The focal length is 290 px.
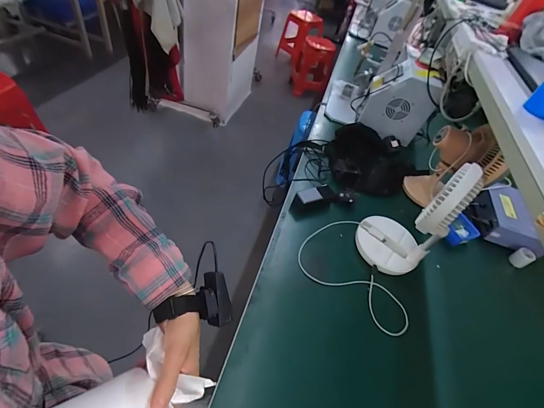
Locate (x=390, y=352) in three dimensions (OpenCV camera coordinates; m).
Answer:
(0.281, 0.350, 0.693)

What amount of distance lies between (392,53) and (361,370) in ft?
4.215

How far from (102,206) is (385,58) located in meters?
1.400

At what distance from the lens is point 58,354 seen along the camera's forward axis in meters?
0.420

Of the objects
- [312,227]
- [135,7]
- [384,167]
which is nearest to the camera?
[312,227]

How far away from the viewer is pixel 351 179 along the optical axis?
1.033 metres

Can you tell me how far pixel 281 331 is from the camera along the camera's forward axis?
69.2cm

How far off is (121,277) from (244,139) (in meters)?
2.206

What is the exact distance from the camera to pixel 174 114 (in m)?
2.365

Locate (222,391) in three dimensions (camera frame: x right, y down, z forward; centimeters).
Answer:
(-10.1, 38.1, 59.8)

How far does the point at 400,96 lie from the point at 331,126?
304 mm

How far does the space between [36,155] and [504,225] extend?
122.2cm

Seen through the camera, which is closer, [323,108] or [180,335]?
[180,335]

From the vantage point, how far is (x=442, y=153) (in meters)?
1.002

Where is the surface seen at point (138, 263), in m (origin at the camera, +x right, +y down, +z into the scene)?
(-0.164, 0.073, 0.360)

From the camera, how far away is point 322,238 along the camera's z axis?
0.877m

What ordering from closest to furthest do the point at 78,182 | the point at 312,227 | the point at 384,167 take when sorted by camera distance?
the point at 78,182 < the point at 312,227 < the point at 384,167

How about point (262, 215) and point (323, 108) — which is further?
point (262, 215)

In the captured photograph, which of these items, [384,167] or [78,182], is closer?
[78,182]

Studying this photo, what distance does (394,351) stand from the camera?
0.698m

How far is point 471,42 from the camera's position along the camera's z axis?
802 millimetres

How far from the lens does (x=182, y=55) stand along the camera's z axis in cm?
179.9

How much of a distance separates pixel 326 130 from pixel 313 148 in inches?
8.12
